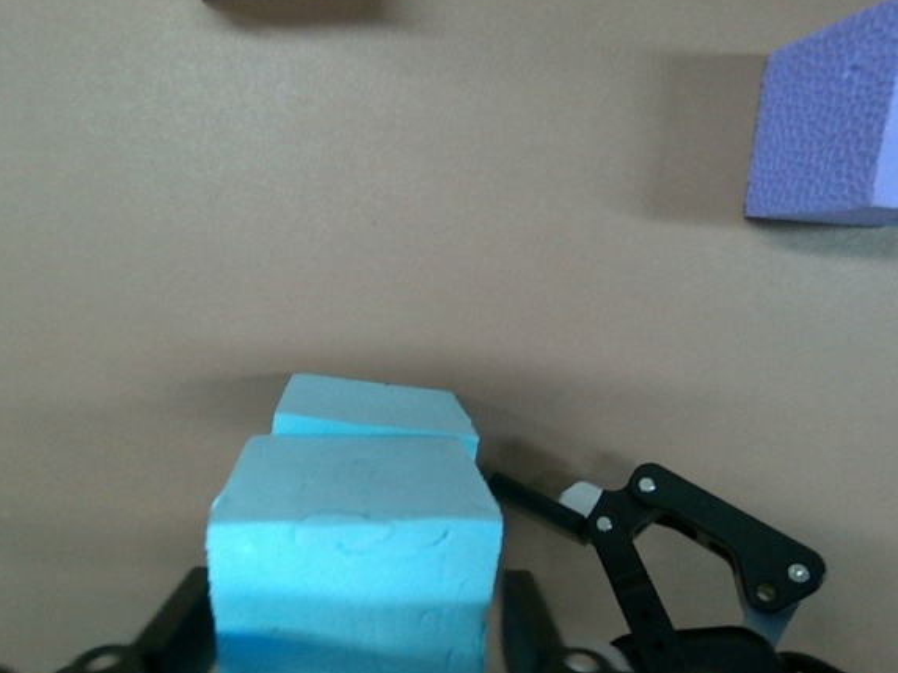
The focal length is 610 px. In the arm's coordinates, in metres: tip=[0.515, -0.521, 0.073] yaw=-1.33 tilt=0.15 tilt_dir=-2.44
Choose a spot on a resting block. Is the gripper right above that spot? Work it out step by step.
Resting block: pixel (826, 134)
Where the gripper would land: (362, 594)
Error right in the picture ~ 0.148 m
Error up in the picture ~ 0.122 m
Picture right, in the arm's axes = (cos(yaw), sin(yaw)) = (cos(-1.33), sin(-1.33)) = (0.238, -0.971)
Picture up, in the arm's axes = (-sin(yaw), cos(yaw)) = (0.971, 0.238)
Move = error right * picture right + error up * picture up = 0.148 * (0.238, -0.971) + 0.122 * (0.971, 0.238) = (0.154, -0.115) m
Target = tip + move = (0.515, -0.521) + (0.154, -0.115) = (0.669, -0.636) m
Length of the move = sqrt(0.154**2 + (-0.115)**2) = 0.192 m
Lined up (within 0.02 m)? 0.192 >= 0.02, so no
